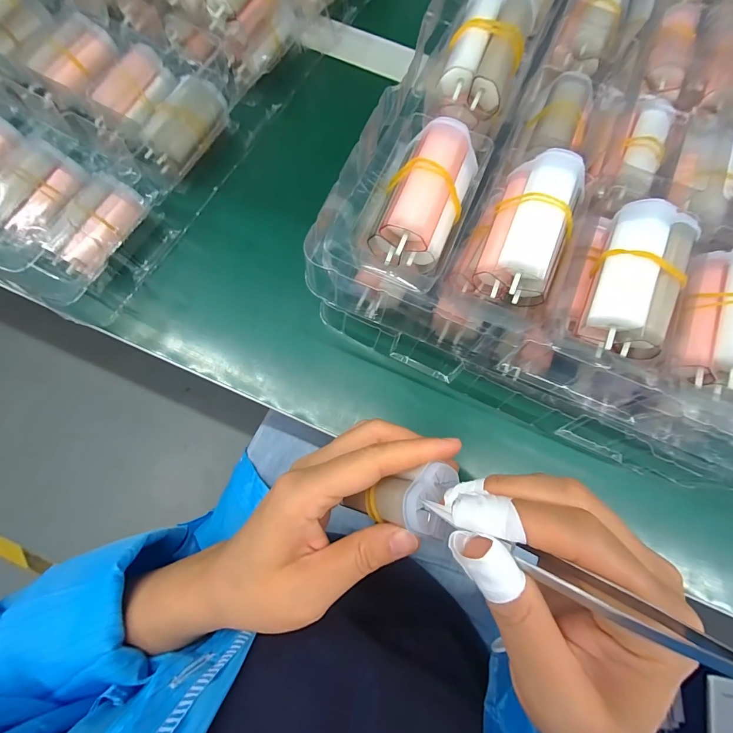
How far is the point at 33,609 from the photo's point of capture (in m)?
0.188

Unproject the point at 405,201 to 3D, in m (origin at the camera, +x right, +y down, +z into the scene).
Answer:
(0.017, -0.075, 0.162)

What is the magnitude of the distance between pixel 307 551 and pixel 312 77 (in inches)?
14.53

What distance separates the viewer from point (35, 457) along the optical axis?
0.820 meters

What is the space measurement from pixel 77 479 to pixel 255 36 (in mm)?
995

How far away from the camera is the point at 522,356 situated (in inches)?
9.02

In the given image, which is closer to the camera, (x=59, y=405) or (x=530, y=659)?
(x=530, y=659)

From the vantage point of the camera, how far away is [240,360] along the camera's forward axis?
0.251 metres

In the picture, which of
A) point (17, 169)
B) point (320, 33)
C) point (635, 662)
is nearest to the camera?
point (635, 662)

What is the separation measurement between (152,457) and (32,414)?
0.868 feet

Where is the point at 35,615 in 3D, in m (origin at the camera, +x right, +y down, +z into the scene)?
(-0.172, 0.130, 0.187)

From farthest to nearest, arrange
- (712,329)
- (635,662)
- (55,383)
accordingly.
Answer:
(55,383) → (712,329) → (635,662)

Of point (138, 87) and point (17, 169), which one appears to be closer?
point (17, 169)

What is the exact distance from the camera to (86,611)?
0.603 feet

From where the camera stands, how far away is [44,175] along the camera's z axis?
23.9cm

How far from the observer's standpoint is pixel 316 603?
15.9cm

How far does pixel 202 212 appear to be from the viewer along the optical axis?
27.2cm

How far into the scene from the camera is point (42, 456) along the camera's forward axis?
0.824 meters

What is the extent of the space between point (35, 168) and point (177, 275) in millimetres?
103

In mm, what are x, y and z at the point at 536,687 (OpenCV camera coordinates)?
(58, 110, 123)

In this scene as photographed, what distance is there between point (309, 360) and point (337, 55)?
27.6 cm

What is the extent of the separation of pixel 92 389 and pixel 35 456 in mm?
192
